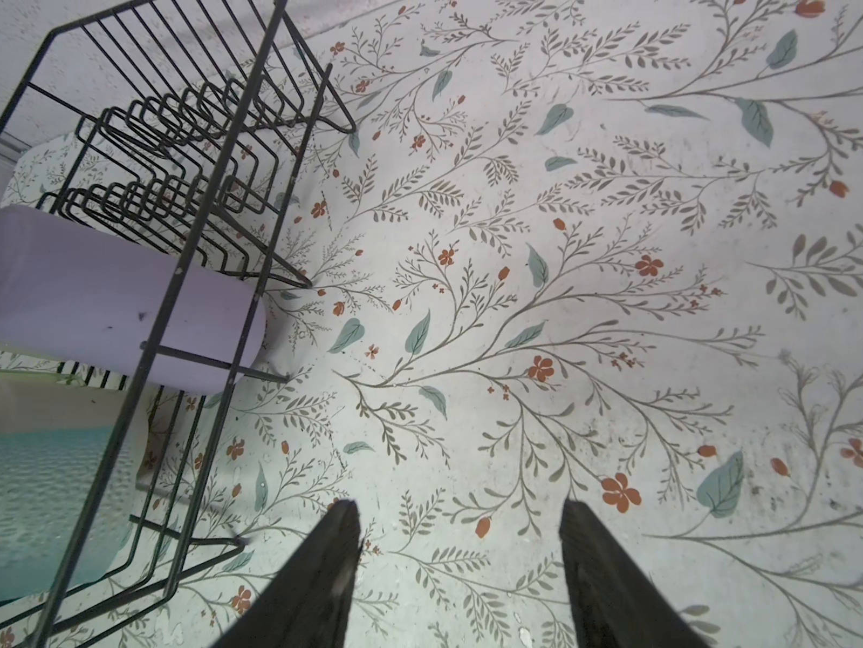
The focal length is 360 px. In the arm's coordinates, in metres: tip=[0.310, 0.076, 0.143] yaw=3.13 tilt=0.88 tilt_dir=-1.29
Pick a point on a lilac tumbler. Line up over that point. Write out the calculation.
Lilac tumbler: pixel (52, 287)
Spot straight below the gripper: (531, 488)
Gap right in the picture ≈ -0.205 m
Gap up in the picture ≈ 0.089 m
Picture right, in the arm's axes = (cos(yaw), sin(yaw)) = (cos(3.13), sin(3.13)) = (-1.000, 0.012)
Picture up, in the arm's axes = (-sin(yaw), cos(yaw)) = (-0.012, -1.000)
Move = gap right × picture right + gap up × picture up = -0.205 × (-1.000, 0.012) + 0.089 × (-0.012, -1.000) = (0.204, -0.091) m
Goal = tip + move = (0.310, 0.076) + (0.204, -0.091) = (0.514, -0.015) m
Distance to move = √(0.204² + (-0.091)²) = 0.223 m
Already lined up (within 0.02 m)? 0.223 ≥ 0.02, so no
